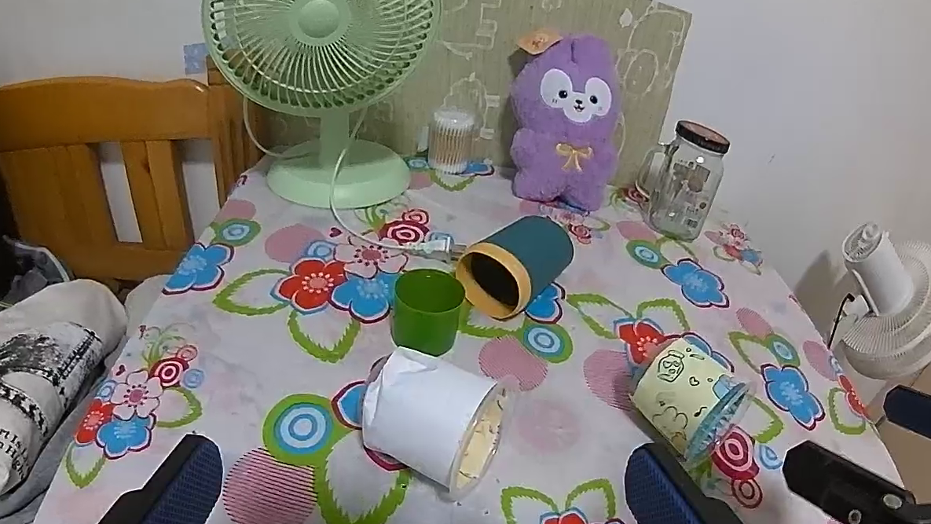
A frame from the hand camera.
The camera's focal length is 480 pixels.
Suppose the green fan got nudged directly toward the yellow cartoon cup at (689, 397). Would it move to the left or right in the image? right
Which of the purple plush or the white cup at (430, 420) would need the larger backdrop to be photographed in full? the purple plush
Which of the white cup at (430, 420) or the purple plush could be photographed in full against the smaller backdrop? the white cup
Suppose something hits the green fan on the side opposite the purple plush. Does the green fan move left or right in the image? right
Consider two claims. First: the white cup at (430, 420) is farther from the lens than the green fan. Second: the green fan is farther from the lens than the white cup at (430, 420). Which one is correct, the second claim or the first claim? the second claim
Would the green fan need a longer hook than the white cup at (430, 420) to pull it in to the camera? yes
